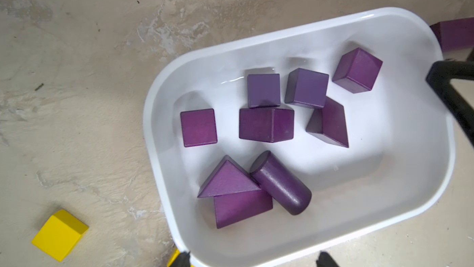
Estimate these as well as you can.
The up/down offset of the purple cube located at <307, 86> from the tool axis, in the tool frame, is three centimetres up.
The purple cylinder located at <275, 179> sits twelve centimetres from the gripper's fingertips.
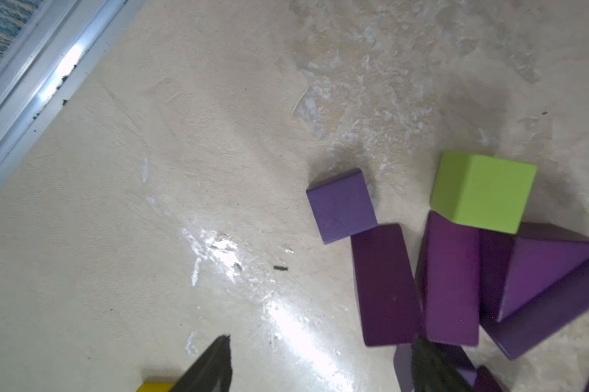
The up/down offset of the small purple cube located at <457, 355> from the tool axis, in the tool frame, is four centimetres down.
